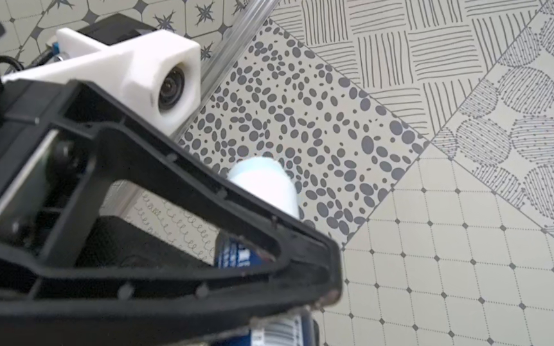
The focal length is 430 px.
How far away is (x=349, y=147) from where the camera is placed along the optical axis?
27.14 inches

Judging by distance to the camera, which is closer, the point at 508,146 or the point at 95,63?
the point at 95,63

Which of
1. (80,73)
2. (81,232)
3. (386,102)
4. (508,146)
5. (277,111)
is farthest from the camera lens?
(277,111)

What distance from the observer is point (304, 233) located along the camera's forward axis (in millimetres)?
103

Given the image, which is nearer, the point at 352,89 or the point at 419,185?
the point at 419,185

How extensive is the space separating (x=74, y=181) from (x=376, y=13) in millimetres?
691

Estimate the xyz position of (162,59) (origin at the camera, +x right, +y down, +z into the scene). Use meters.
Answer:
(-0.044, -0.041, 0.159)

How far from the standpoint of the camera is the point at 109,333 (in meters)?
0.077

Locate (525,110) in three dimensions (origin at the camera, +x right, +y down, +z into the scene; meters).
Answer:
(0.324, -0.079, 0.579)

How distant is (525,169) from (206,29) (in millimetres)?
544

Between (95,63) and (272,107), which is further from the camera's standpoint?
(272,107)

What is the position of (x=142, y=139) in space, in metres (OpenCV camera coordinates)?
(-0.033, -0.008, 0.103)

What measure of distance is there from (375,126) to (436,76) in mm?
111

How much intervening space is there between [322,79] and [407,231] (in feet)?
0.886

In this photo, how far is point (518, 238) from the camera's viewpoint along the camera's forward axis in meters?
0.561

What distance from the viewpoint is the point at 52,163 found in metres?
0.094

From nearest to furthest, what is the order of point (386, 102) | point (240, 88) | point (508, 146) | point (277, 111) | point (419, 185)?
1. point (508, 146)
2. point (419, 185)
3. point (386, 102)
4. point (277, 111)
5. point (240, 88)

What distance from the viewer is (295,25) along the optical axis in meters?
0.778

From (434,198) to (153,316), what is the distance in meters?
0.588

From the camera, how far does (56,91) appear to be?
4.05 inches

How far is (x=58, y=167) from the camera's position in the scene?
3.72 inches

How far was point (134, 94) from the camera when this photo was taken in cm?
15.6
